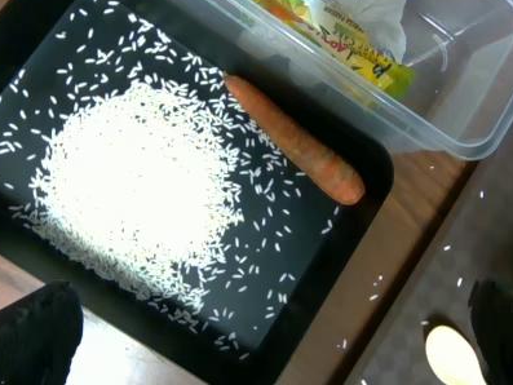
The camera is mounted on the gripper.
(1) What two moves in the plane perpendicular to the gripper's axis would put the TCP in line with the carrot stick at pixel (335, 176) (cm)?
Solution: right 4.3 cm / down 7.0 cm
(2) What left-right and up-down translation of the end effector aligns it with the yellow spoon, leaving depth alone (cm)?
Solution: right 13.0 cm / down 19.4 cm
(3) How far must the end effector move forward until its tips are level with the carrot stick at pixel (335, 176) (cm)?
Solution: approx. 18.3 cm
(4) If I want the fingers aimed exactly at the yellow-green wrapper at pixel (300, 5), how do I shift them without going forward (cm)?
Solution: right 1.8 cm / up 3.9 cm
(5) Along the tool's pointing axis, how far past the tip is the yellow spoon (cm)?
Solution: approx. 14.1 cm
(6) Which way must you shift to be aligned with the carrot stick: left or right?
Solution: right
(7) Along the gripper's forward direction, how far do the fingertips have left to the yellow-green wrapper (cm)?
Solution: approx. 21.4 cm
